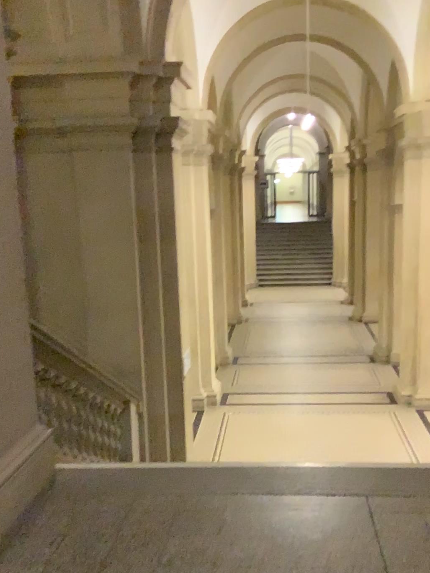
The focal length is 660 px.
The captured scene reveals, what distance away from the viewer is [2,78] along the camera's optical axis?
2.74m

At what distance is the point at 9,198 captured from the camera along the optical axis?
8.92 ft

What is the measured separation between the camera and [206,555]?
236 cm

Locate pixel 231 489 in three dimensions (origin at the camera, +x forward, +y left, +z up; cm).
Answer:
(287, -7, -89)

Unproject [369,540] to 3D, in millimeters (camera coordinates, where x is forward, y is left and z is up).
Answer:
(2421, -578, -946)

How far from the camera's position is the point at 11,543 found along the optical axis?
248 centimetres

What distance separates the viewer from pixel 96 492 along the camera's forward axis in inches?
113

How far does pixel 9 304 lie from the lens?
270 centimetres

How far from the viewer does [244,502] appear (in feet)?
9.08

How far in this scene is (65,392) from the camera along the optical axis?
466cm

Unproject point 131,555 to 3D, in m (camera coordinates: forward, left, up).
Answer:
(2.39, 0.30, -0.98)

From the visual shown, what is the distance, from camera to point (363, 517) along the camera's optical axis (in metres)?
2.60
